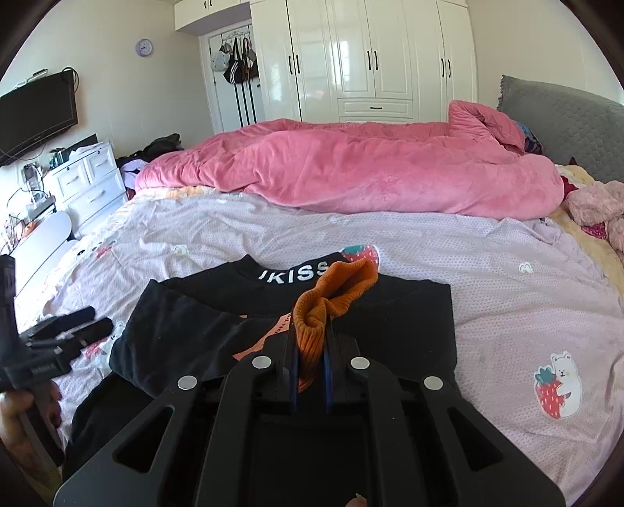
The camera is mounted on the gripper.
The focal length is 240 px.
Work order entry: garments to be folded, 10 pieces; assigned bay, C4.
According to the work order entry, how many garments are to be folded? 10 pieces
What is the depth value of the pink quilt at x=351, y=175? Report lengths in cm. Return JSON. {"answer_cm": 40.2}
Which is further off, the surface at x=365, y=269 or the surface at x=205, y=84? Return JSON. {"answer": "surface at x=205, y=84"}
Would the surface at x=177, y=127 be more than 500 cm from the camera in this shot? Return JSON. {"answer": false}
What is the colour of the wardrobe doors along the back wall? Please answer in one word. White
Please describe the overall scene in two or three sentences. The photograph shows a bedroom with a large bed covered by a pale patterned sheet, on which lie a bunched pink cover and some black clothing. Black robotic gripper parts occupy the foreground, and an orange knitted fabric item is at the gripper. White wardrobes, a wall-mounted screen and a white chest of drawers are visible in the background.
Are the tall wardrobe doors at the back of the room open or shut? The tall wardrobe doors are shut.
